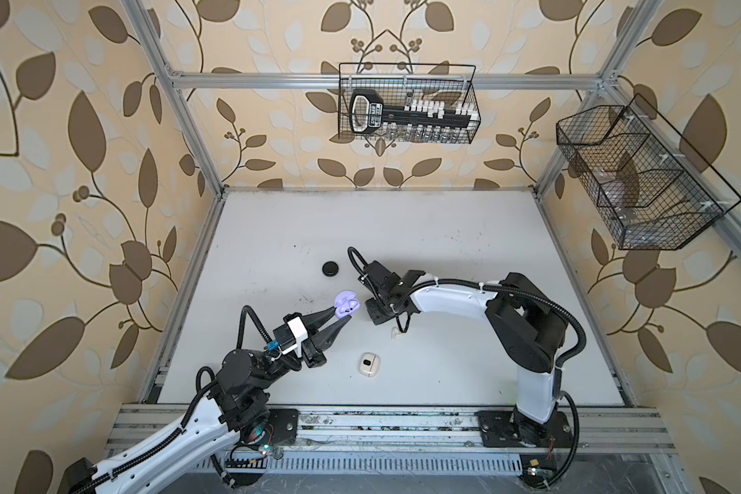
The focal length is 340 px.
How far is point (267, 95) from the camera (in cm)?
98.6
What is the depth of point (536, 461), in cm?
72.1
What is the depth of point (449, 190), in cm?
124.3
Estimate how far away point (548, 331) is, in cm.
50.5
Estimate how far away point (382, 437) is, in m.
0.742
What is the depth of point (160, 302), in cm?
93.3
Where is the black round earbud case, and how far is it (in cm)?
(330, 268), 101.0 cm
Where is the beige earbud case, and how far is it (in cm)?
(369, 365), 81.9 cm
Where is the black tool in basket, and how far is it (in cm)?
(367, 114), 85.3 cm
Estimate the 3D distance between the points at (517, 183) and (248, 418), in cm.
112.2
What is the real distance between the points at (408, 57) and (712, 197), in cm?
70.9
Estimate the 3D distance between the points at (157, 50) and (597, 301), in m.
1.394
